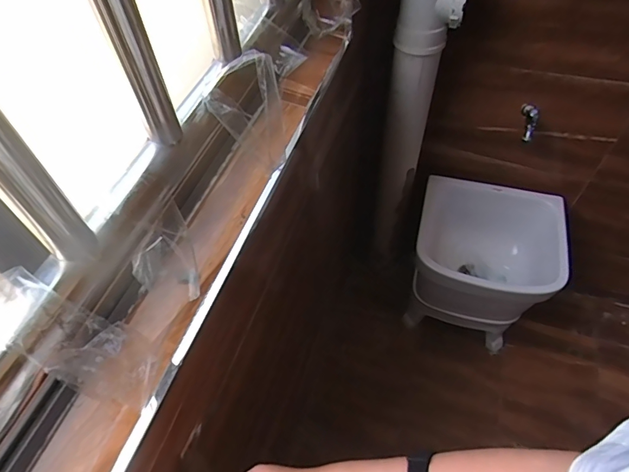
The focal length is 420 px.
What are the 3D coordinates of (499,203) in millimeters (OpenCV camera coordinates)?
(596, -104, 1356)

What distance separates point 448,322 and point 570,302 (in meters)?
0.573

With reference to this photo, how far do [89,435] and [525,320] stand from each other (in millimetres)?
1590

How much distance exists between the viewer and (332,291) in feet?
4.963

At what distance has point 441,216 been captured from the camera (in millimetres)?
1423

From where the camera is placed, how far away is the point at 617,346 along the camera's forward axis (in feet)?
5.185

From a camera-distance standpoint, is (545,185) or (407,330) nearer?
(545,185)

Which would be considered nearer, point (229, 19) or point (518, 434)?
point (229, 19)

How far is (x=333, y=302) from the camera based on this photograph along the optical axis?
4.975ft

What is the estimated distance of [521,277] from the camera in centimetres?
138.5

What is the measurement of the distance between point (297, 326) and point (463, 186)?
73.4cm

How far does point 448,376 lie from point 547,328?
0.464 m

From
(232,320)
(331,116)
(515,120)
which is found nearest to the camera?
(232,320)

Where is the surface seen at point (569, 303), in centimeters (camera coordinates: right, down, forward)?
(100.1, 26.3, 165.3)

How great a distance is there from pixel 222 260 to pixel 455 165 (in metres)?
1.028

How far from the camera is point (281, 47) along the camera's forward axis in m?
0.535

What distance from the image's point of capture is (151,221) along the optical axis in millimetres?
364

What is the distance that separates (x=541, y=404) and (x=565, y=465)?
4.097 ft

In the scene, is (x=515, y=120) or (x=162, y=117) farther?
(x=515, y=120)

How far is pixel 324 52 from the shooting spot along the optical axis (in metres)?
0.839

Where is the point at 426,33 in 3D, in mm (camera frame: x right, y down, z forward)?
(248, -447, 930)

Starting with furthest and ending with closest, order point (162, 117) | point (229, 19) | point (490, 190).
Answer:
point (490, 190) → point (229, 19) → point (162, 117)

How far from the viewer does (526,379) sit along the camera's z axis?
4.821 ft
